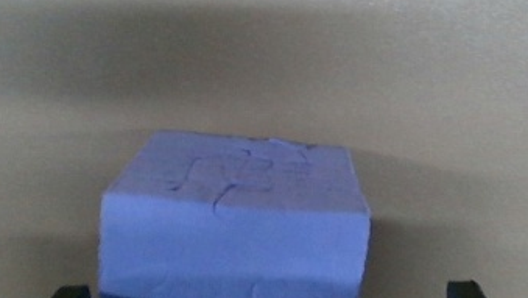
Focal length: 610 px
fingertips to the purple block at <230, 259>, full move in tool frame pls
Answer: Left: 0.8 cm, up: 2.1 cm and back: 2.7 cm
